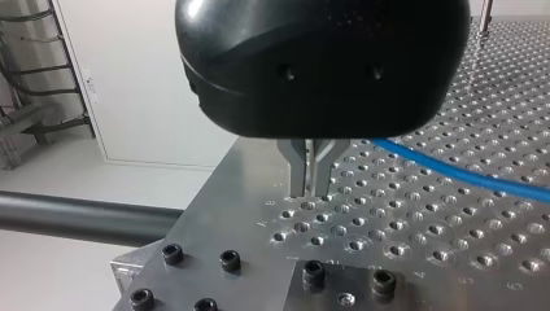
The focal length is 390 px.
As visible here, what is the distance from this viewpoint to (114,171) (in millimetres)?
1627

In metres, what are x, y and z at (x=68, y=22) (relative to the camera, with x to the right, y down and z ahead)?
(-0.743, -0.511, 1.390)

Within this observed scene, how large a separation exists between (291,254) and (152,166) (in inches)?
60.81

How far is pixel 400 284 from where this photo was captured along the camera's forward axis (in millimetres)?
172

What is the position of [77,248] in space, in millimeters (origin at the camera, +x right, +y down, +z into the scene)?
(-654, 260, 1280)

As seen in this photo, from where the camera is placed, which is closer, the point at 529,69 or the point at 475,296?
the point at 475,296

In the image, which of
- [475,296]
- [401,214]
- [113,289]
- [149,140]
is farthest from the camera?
[149,140]

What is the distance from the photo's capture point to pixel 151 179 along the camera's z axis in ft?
5.109

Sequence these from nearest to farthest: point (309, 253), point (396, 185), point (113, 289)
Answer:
1. point (309, 253)
2. point (396, 185)
3. point (113, 289)

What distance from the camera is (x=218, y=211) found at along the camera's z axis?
0.233 m

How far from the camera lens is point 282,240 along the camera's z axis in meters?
0.208

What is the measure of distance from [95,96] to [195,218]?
1.501 m

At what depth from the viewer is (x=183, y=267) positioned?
0.194 metres

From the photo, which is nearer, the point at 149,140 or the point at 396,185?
the point at 396,185

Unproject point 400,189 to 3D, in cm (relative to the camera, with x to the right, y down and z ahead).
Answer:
(7.4, 1.4, 24.3)

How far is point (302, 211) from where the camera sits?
22.9 centimetres

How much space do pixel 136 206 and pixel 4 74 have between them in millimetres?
1795

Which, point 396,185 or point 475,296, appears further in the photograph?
point 396,185

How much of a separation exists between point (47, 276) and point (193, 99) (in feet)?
2.426

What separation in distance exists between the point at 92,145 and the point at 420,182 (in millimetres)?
1867

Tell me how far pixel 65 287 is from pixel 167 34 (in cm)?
85.2

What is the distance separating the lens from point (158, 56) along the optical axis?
1.383 metres

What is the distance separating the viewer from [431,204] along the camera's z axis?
0.230 m
